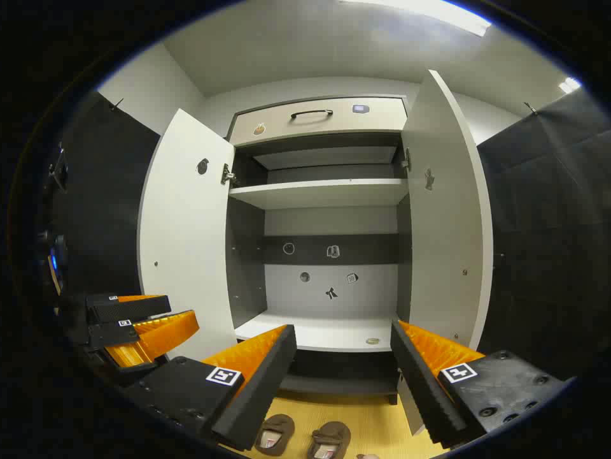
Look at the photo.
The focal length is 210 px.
The spot at (x=461, y=213) has a depth from the camera of 18.7 cm.
The depth of the spot at (x=437, y=225) is 26.5 cm.
The distance from the camera to the spot at (x=492, y=198) is 72.8 cm.
Going straight from the spot at (x=461, y=213) to the spot at (x=240, y=141) covers 59.0 cm.
The depth at the spot at (x=353, y=312) is 66.0 cm.
The z-distance from the camera to the spot at (x=468, y=311) is 15.0 cm.
In this photo, of the spot at (x=365, y=106) and the spot at (x=240, y=141), the more distant one is the spot at (x=240, y=141).
